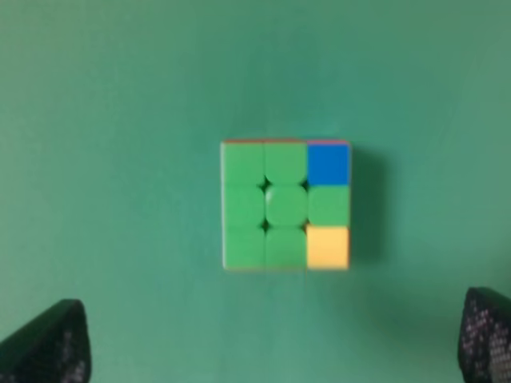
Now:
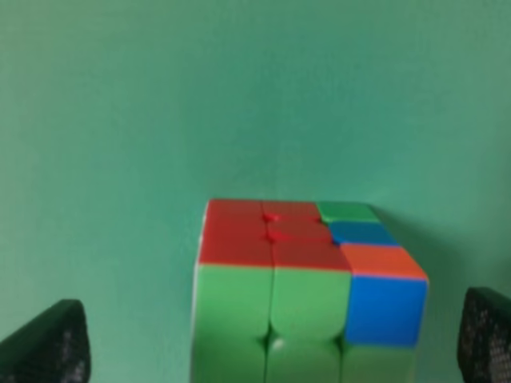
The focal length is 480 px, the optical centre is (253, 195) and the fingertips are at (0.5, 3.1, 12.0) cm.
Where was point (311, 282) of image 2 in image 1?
[285, 150]
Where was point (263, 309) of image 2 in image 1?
[260, 167]
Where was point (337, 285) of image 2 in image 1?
[299, 151]
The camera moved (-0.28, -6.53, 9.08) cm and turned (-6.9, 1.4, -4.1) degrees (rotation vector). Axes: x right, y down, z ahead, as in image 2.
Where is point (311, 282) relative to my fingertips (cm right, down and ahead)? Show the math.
Same point in image 1: (285, 150)
Lens distortion: small
With the camera's turn undone = (285, 150) rotated by (6.9, -1.4, 4.1) degrees = (279, 93)
Shift in y = 93 − 282 = -189 px
Pixels from centre = 93 − 195 = -102 px
Depth = (focal length × move down − pixels from centre × move ahead) ÷ shift = (480 × (-6.53) − (-102) × 9.08) ÷ (-189) = (-3134.4 − (-926.16)) ÷ (-189) = -2208.24 ÷ (-189) = 11.7 cm
Right of the camera = (x − centre x) × depth ÷ focal length = (311 − 253) × 11.7 ÷ 480 = 1.4 cm
Down from the camera = (y − centre y) × depth ÷ focal length = (282 − 195) × 11.7 ÷ 480 = 2.1 cm
From the fingertips = (right, down, depth) − fingertips = (1.4, 2.1, 11.7) − (0.5, 3.1, 12.0) = (0.9, -1.0, -0.3) cm
Between the fingers? maybe
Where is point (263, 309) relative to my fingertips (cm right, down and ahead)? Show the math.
Same point in image 1: (260, 167)
Lens distortion: small
With the camera's turn undone = (260, 167) rotated by (6.9, -1.4, 4.1) degrees = (252, 109)
Shift in y = 109 − 309 = -200 px
Pixels from centre = 109 − 195 = -86 px
Depth = (focal length × move down − pixels from centre × move ahead) ÷ shift = (480 × (-6.53) − (-86) × 9.08) ÷ (-200) = (-3134.4 − (-780.88)) ÷ (-200) = -2353.52 ÷ (-200) = 11.8 cm
Right of the camera = (x − centre x) × depth ÷ focal length = (263 − 253) × 11.8 ÷ 480 = 0.2 cm
Down from the camera = (y − centre y) × depth ÷ focal length = (309 − 195) × 11.8 ÷ 480 = 2.8 cm
From the fingertips = (right, down, depth) − fingertips = (0.2, 2.8, 11.8) − (0.5, 3.1, 12.0) = (-0.3, -0.3, -0.2) cm
Between the fingers? yes
